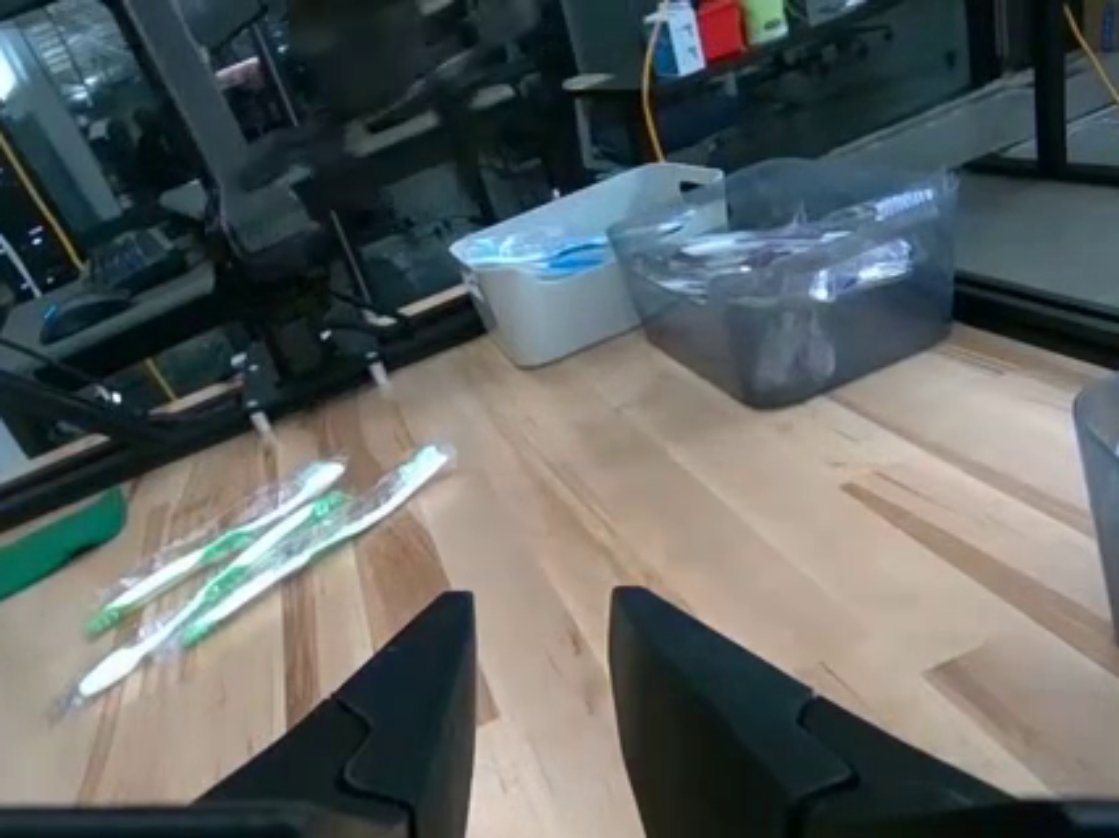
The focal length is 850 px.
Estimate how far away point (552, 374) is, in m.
0.608
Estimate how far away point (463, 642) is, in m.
0.088
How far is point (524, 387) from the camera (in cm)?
60.8
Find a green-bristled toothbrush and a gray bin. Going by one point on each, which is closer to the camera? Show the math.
Green-bristled toothbrush: at (319, 474), depth ≈ 57.8 cm
Gray bin: at (781, 324), depth ≈ 44.3 cm
Comparison: 44.3 < 57.8
Closer: gray bin
